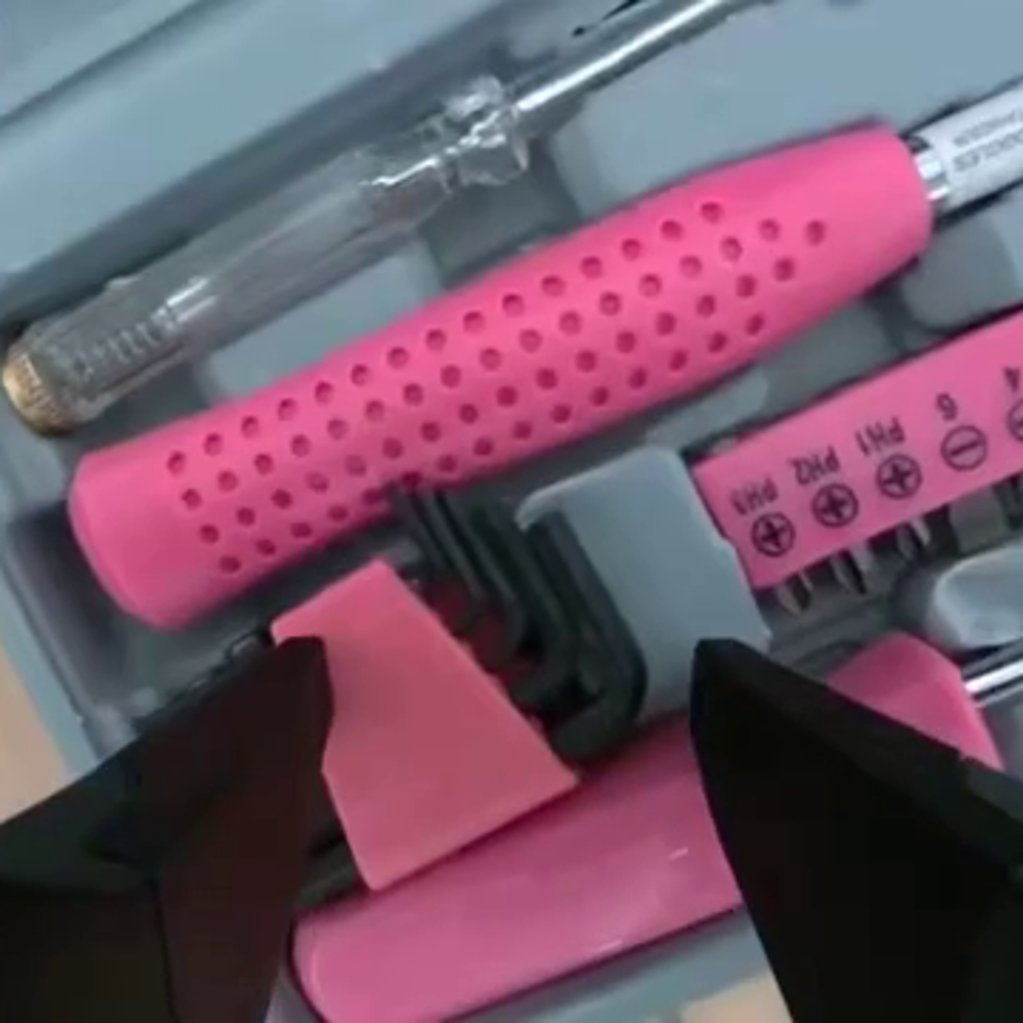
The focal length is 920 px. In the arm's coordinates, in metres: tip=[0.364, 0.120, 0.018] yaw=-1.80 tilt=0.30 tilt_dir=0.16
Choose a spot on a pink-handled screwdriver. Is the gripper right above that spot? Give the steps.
Pink-handled screwdriver: pixel (564, 885)
Spot straight below the gripper: (507, 672)
Gap right in the image ~ 0.007 m
Gap up in the image ~ -0.025 m
Image right, in the arm's axes = (cos(yaw), sin(yaw)) = (cos(-1.80), sin(-1.80)) = (-0.227, -0.974)
Image up, in the arm's axes = (-sin(yaw), cos(yaw)) = (0.974, -0.227)
Move = gap right * image right + gap up * image up = 0.007 * (-0.227, -0.974) + (-0.025) * (0.974, -0.227) = (-0.026, -0.001) m
New position = tip + move = (0.364, 0.120) + (-0.026, -0.001) = (0.338, 0.119) m
Length of the move = sqrt((-0.026)**2 + (-0.001)**2) = 0.026 m
Lined up (within 0.02 m)? 0.026 >= 0.02, so no
